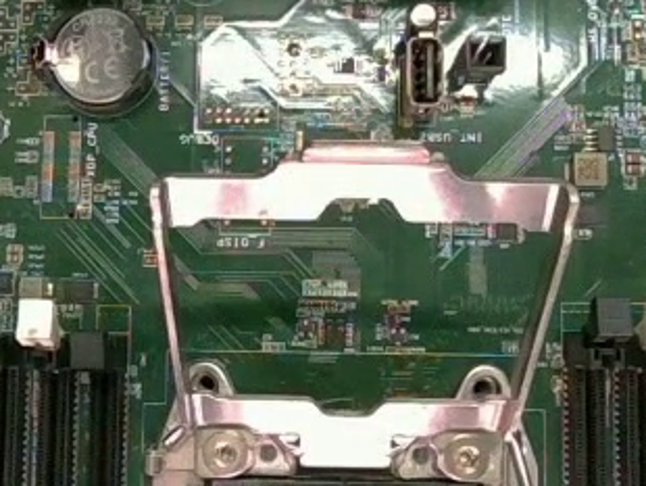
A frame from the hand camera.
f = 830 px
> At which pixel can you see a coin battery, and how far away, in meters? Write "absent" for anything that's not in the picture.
[101, 55], 0.168 m
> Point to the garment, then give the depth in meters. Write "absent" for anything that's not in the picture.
absent
